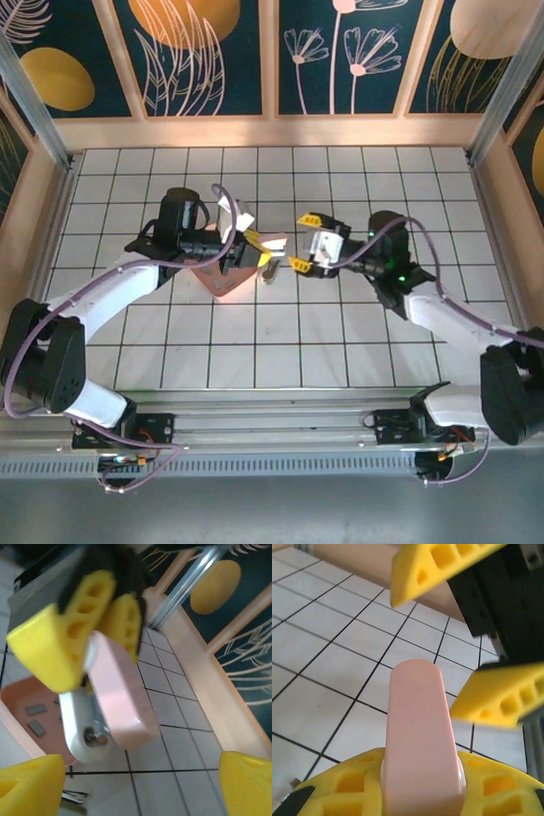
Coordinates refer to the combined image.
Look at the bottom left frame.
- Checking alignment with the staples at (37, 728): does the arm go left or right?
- The answer is left.
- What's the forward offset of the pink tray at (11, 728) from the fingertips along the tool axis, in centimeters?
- 15.3 centimeters or so.
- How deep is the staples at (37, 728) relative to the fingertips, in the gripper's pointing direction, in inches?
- Around 7.1 inches forward.
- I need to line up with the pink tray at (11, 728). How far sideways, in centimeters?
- That's 15.7 centimeters left.
